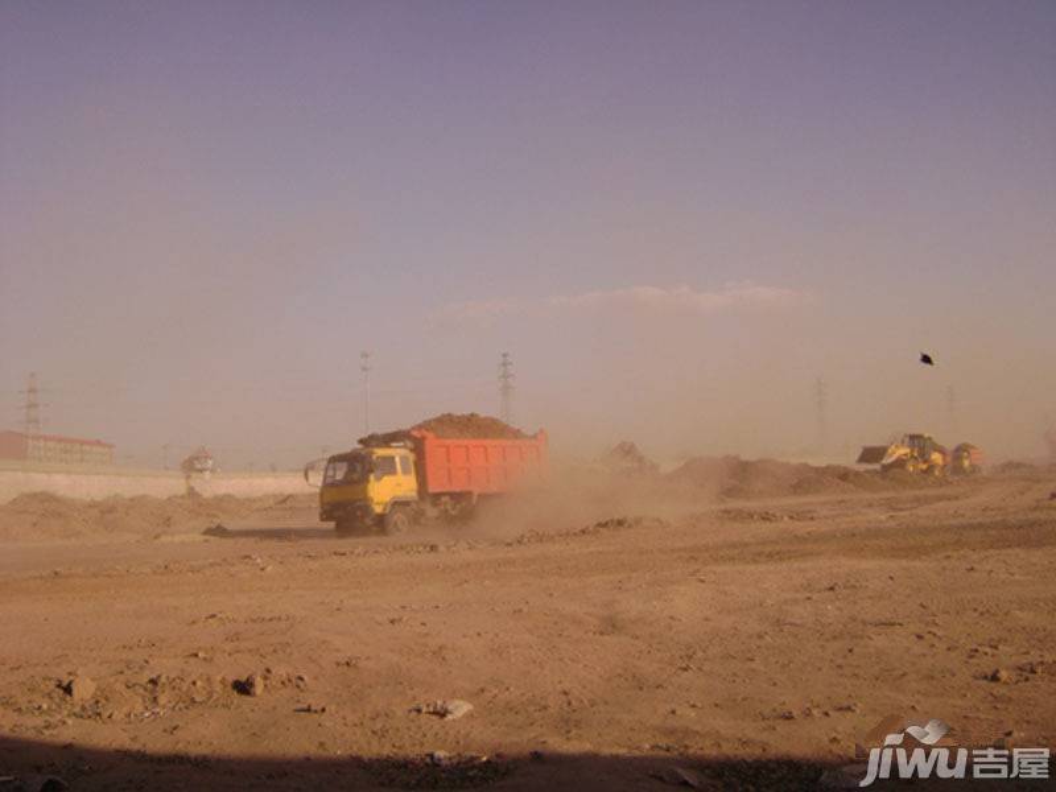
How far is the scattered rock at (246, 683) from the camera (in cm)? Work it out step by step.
Edge pixels: (231, 685), (265, 685)
Physical span ≈ 30.3 cm
Span in pixels = 265 - 231 = 34 px
Focal length ≈ 890 px
Distance from the camera = focal length · physical span / span in pixels = 890 · 30.3 / 34 = 793.1 cm
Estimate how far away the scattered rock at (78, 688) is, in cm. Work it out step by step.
Edge pixels: (60, 687), (95, 687)
Physical span ≈ 29.9 cm
Span in pixels = 95 - 60 = 35 px
Distance from the camera = focal length · physical span / span in pixels = 890 · 29.9 / 35 = 760.3 cm
